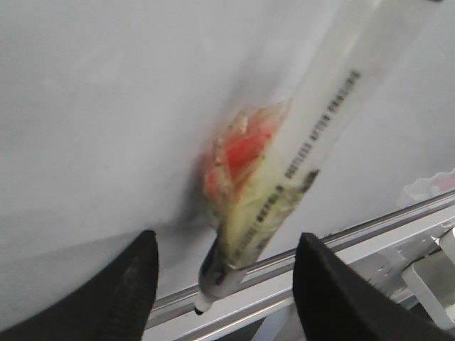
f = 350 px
1. Relative to the hand, does the whiteboard at <119, 89> fall on the left or right?
A. right B. left
B
2. Homework: given the wrist camera view, must the robot's hand move up or down to point directly at the whiteboard at <119, 89>?
A. down B. up
B
